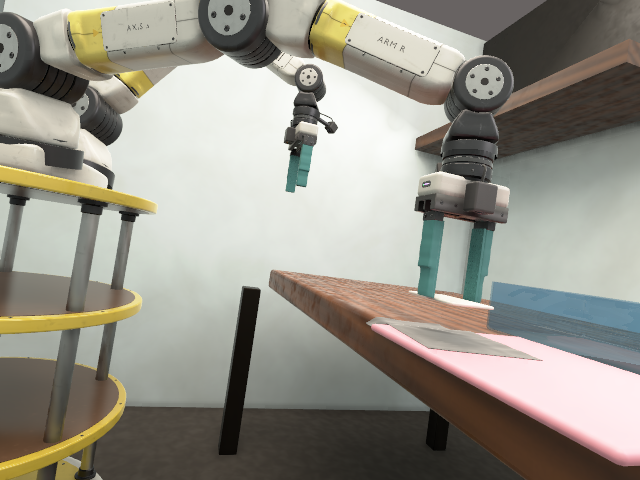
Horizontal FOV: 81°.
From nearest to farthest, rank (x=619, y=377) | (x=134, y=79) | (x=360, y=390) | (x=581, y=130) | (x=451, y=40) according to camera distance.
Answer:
(x=619, y=377) → (x=134, y=79) → (x=581, y=130) → (x=360, y=390) → (x=451, y=40)

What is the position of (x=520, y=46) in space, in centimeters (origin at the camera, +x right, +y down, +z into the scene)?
(109.0, -105.2, 205.0)

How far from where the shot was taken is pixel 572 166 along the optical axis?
5.655ft

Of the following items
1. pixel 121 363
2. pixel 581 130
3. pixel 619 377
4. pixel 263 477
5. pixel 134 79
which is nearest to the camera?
pixel 619 377

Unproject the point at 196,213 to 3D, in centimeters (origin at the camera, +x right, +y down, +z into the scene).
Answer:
(-60.8, -13.0, 185.6)

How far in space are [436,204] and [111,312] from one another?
2.044 feet

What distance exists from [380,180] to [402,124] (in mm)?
359

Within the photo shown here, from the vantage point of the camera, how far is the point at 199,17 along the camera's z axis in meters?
0.53

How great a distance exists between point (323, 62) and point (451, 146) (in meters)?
1.78

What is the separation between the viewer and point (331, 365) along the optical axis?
81.45 inches

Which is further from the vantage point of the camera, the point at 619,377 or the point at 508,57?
the point at 508,57

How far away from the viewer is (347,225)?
2.09 meters

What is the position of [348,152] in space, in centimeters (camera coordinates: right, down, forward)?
(15.8, -48.5, 209.1)

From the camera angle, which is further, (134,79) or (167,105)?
(167,105)

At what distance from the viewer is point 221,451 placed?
147.6 centimetres

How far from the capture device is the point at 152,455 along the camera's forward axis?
1412mm

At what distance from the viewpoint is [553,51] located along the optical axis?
183.5 cm

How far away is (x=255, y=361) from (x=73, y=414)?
1.23 metres

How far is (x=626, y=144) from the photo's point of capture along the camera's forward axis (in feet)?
4.96

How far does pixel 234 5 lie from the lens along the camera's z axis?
0.51 metres

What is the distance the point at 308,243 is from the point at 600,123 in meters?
1.39

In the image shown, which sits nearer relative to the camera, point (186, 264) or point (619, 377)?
point (619, 377)

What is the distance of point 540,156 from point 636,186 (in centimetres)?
51.0
